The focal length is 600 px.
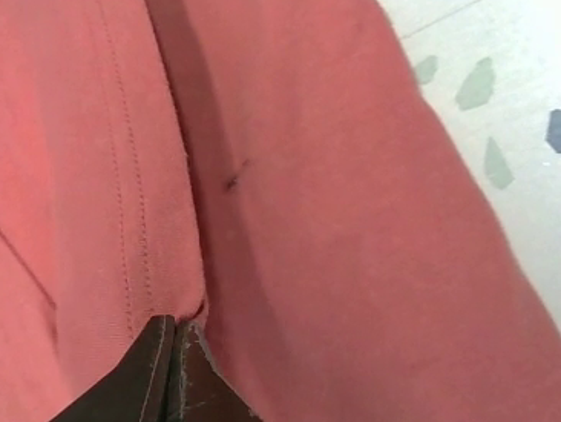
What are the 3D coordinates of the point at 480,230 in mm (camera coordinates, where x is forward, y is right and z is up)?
(182, 58, -6)

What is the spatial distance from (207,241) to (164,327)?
0.220 feet

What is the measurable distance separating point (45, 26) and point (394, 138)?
0.129 meters

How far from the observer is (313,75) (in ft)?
0.643

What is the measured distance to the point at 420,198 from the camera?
0.186 m

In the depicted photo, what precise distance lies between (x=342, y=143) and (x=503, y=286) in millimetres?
63

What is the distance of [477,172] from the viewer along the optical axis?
0.605 feet

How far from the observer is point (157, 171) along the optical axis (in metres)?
0.184

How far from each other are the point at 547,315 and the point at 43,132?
17.8cm

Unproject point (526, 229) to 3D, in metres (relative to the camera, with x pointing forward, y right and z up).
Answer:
(0.180, 0.070, -0.006)

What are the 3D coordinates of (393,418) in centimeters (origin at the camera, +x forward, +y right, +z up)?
(18.4, 3.4, -6.3)

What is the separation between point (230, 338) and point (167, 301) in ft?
0.132

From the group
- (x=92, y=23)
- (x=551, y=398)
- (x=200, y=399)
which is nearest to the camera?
(x=200, y=399)

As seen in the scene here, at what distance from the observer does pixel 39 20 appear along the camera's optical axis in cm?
21.1

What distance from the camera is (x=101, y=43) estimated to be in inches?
7.78

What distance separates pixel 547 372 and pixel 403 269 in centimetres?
4.8

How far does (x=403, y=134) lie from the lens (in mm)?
188

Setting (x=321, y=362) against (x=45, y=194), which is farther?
(x=45, y=194)

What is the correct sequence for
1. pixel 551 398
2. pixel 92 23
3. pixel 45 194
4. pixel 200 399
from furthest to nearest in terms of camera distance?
pixel 45 194 → pixel 92 23 → pixel 551 398 → pixel 200 399

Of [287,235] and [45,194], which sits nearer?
[287,235]

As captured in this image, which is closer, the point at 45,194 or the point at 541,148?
the point at 541,148

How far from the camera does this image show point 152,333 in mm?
126

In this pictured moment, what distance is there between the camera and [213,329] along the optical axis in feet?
0.646
